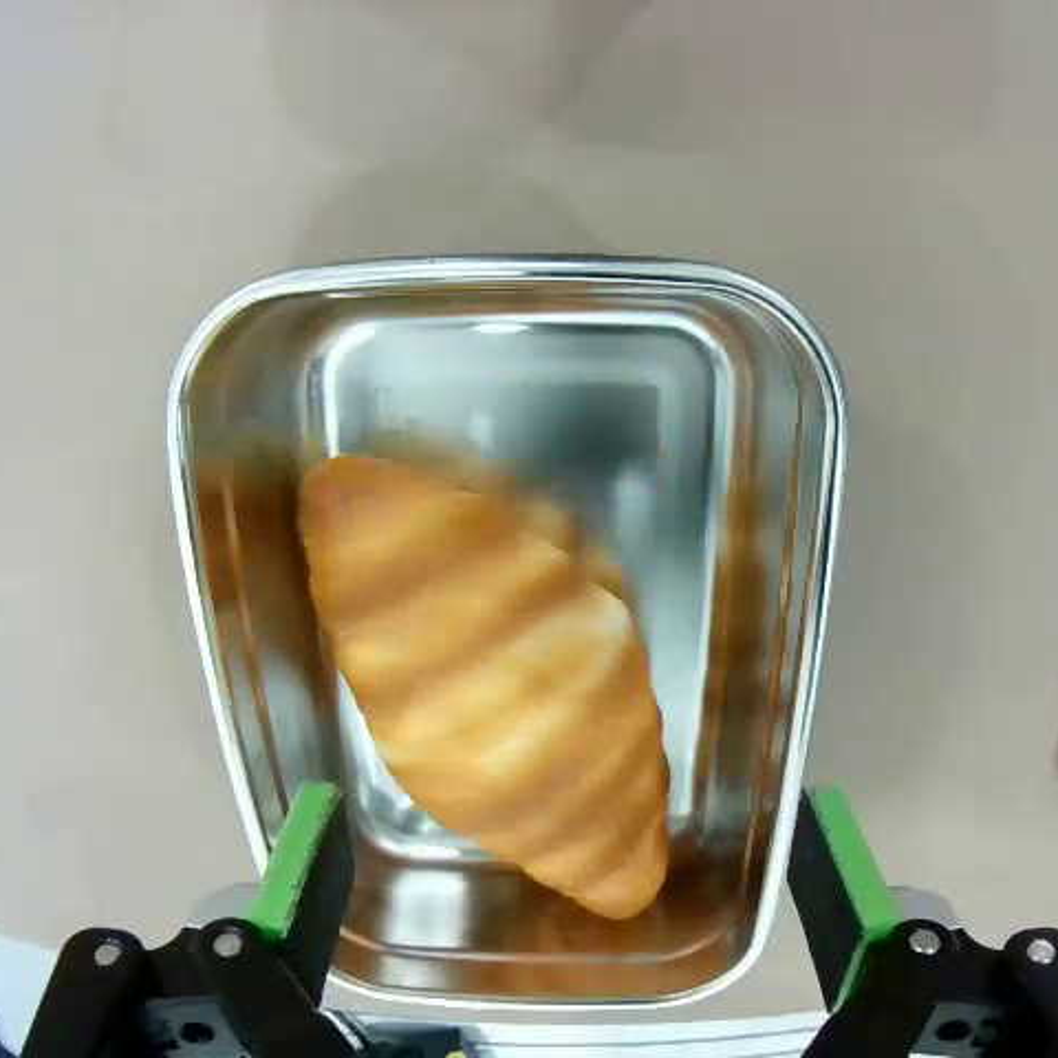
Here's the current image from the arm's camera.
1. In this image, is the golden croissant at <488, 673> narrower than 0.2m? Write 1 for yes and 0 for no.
1
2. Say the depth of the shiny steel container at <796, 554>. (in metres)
0.156
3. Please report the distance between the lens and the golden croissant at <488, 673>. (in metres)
0.176
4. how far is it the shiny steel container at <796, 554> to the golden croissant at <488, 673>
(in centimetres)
7.2
